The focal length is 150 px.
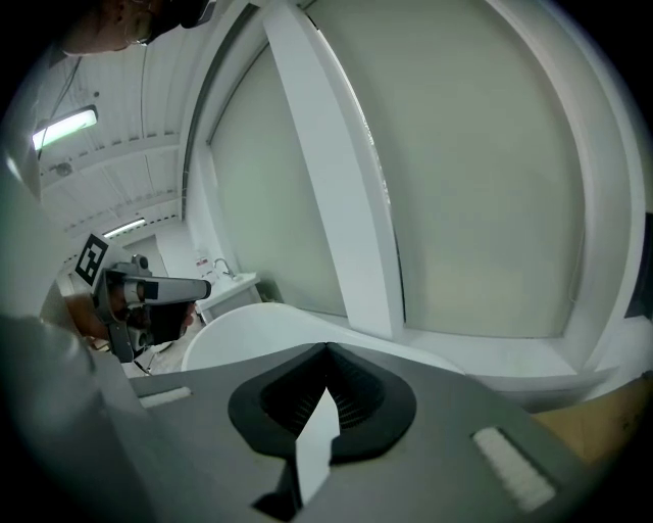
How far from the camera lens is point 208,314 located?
91.5 centimetres

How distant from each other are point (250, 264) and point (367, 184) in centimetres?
147.7

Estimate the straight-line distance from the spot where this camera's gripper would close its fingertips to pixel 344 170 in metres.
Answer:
0.517

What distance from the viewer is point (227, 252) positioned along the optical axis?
1.650 meters

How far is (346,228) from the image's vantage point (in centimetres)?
54.6

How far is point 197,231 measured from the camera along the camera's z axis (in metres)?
2.265

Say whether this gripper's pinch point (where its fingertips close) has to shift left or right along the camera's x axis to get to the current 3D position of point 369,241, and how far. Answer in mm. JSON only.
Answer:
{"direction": "right", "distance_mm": 153}

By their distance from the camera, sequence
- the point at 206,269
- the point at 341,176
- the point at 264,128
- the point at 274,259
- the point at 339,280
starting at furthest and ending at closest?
the point at 206,269, the point at 274,259, the point at 264,128, the point at 339,280, the point at 341,176

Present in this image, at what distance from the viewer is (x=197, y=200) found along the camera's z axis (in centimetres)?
171.8

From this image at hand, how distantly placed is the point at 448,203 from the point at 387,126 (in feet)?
1.223

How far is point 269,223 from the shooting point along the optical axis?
109.5cm

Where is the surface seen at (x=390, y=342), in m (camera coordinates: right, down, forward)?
(0.261, 0.327, 0.568)

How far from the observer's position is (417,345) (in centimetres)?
60.7

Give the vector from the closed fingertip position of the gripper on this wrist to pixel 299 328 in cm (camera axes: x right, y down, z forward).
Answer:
(-15.8, 34.1, 77.9)

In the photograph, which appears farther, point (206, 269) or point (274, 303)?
point (206, 269)

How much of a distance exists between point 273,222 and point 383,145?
841 mm

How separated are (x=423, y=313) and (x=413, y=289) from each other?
0.435 ft

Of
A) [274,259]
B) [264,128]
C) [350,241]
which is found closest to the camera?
[350,241]

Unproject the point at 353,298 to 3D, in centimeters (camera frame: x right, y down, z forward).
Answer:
(11.5, 15.2, 64.6)

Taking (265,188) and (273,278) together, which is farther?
(273,278)

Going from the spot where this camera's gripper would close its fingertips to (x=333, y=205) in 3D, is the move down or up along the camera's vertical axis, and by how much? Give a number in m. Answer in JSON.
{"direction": "up", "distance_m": 0.263}

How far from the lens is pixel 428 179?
0.453m

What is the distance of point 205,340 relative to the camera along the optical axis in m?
0.720

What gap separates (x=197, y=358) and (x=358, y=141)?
4.165 feet

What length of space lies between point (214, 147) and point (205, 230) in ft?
3.600

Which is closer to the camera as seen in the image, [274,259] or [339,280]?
[339,280]

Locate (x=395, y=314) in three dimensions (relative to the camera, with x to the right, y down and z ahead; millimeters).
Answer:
(289, 214, 602)
